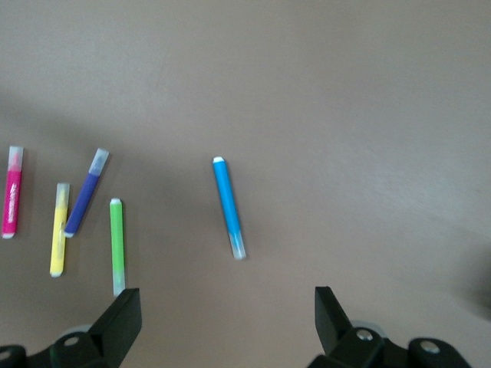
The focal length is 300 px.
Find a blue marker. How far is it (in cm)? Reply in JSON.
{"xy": [219, 162], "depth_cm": 37.8}
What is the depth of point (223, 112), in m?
0.386
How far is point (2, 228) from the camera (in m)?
0.425
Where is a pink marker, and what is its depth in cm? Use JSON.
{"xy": [14, 172], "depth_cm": 42.0}
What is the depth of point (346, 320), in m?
0.116
